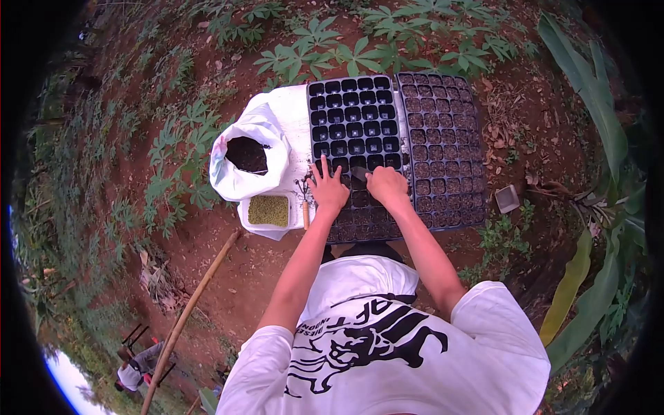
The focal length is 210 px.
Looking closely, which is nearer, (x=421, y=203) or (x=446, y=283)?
(x=446, y=283)

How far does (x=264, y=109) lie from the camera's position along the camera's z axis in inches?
24.38

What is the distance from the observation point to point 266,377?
194 mm

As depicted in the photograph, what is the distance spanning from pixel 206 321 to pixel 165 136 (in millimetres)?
2102

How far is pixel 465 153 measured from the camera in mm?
571

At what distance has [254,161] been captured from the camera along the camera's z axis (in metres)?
0.647

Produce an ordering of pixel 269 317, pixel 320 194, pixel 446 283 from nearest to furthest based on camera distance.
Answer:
pixel 269 317 < pixel 446 283 < pixel 320 194

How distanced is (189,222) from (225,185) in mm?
1510

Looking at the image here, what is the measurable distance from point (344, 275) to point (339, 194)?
7.84 inches

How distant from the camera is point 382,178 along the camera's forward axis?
45.1cm

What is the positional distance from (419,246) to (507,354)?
0.946 feet

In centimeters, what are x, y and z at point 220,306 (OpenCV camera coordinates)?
(-118.0, 94.8, 177.8)

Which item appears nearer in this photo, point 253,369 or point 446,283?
point 253,369

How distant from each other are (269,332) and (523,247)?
114.9cm

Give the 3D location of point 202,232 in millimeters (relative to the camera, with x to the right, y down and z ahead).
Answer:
(-1218, 175, 1639)

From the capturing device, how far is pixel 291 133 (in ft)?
2.189

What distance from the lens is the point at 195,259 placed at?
1703 millimetres

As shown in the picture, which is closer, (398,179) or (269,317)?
(269,317)

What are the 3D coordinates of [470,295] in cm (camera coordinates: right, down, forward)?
(21.8, 13.3, 27.6)

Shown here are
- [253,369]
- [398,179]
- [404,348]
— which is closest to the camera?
[253,369]

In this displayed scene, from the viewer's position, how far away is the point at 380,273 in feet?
1.562

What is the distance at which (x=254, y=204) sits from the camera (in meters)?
0.686

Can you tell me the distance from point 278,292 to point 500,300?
14.58 inches
